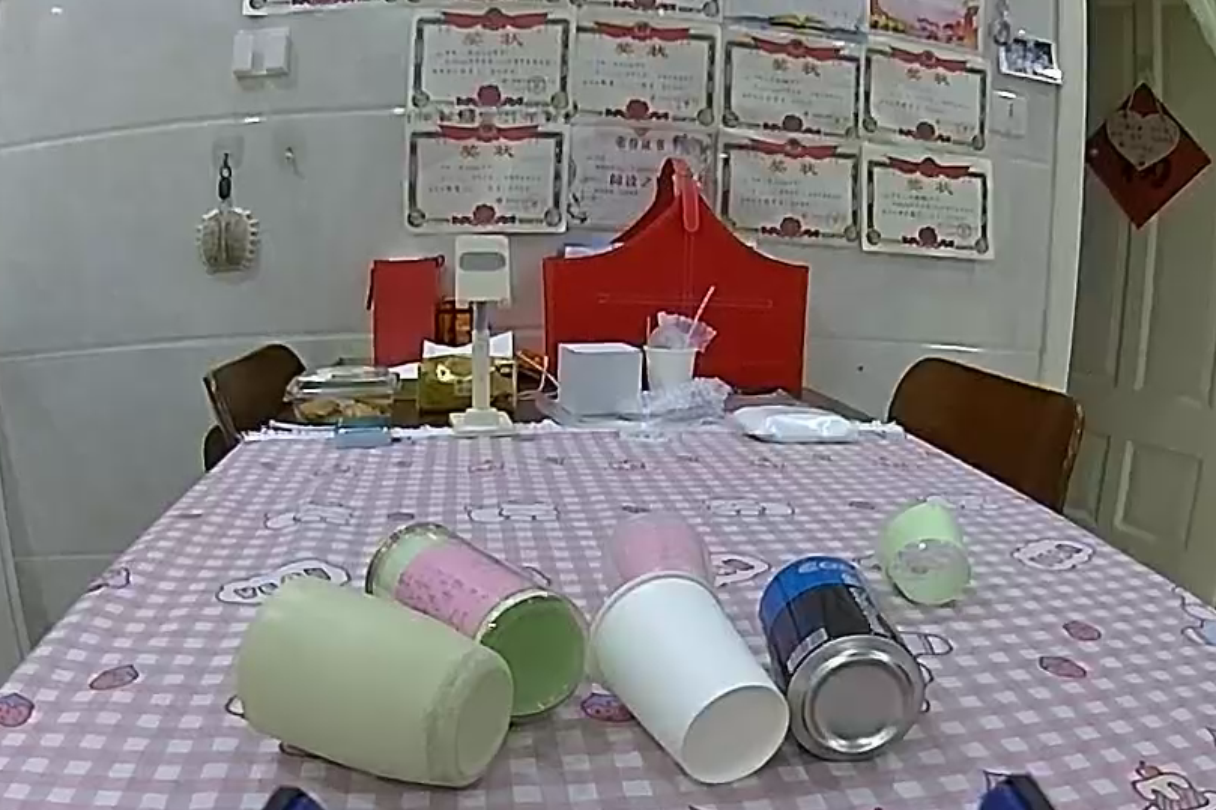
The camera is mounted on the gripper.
If I tell a helper to swap the white paper cup @ column 684, row 675 with the doorway, in which direction would they carry the white paper cup @ column 684, row 675 across the image, left or right? Answer: right
If the pale green cup @ column 372, row 686 slides right in the image, does the sideways gap between it and the doorway get smaller? Answer: yes
To push the small green cup @ column 926, row 550 toward the pale green cup @ column 372, row 686, which side of the small green cup @ column 926, row 550 does my hand go on, right or left, from the camera's view? Answer: right
Pulling a blind down over this picture from the top, which disappears first: the pink-and-green cup @ column 480, row 606 or the doorway? Answer: the doorway
Which half, bottom or top, does the small green cup @ column 926, row 550 occupy after the frame is given a three-quarter turn clockwise? Answer: top
If a background remover erased everything farther away than the nearer of the pale green cup @ column 372, row 686 and the doorway, would the pale green cup @ column 372, row 686 be erased? Answer: no
